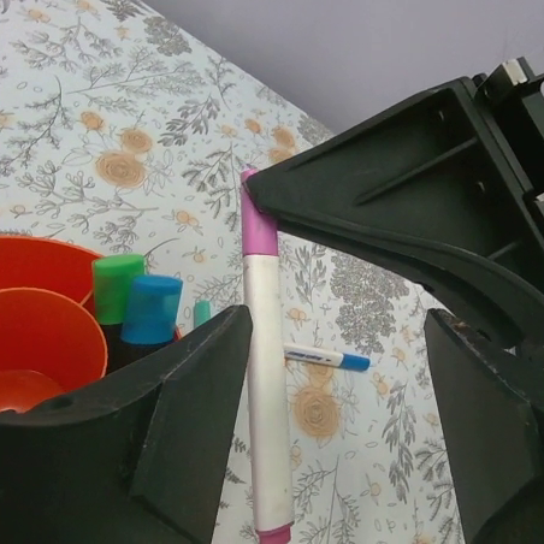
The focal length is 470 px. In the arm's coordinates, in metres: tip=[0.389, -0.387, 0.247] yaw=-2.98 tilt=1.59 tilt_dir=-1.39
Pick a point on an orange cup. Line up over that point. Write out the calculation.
Orange cup: pixel (35, 346)
Where the gripper would land: (150, 486)
Gap right in the image ≈ -0.086 m
Gap up in the image ≈ 0.033 m
Image right, in the arm's axes = (cos(yaw), sin(yaw)) = (cos(-2.98), sin(-2.98)) = (-0.987, -0.161)
Image up, in the arm's axes = (-sin(yaw), cos(yaw)) = (0.161, -0.987)
Move = gap right × image right + gap up × image up = -0.086 × (-0.987, -0.161) + 0.033 × (0.161, -0.987) = (0.090, -0.019) m
New position = tip + move = (0.389, -0.387) + (0.090, -0.019) = (0.479, -0.406) m
Distance to move = √(0.090² + (-0.019)²) = 0.092 m
Lined up already (within 0.02 m)? 0.092 ≥ 0.02, so no
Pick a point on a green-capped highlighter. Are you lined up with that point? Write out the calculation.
Green-capped highlighter: pixel (116, 272)
Where the gripper would land: (150, 486)
Gap right in the image ≈ -0.065 m
Gap up in the image ≈ 0.063 m
Image right, in the arm's axes = (cos(yaw), sin(yaw)) = (cos(-2.98), sin(-2.98)) = (-0.987, -0.161)
Image up, in the arm's axes = (-sin(yaw), cos(yaw)) = (0.161, -0.987)
Move = gap right × image right + gap up × image up = -0.065 × (-0.987, -0.161) + 0.063 × (0.161, -0.987) = (0.074, -0.052) m
New position = tip + move = (0.389, -0.387) + (0.074, -0.052) = (0.463, -0.439) m
Distance to move = √(0.074² + (-0.052)²) = 0.090 m
Lined up (within 0.02 m)? 0.090 ≥ 0.02, so no
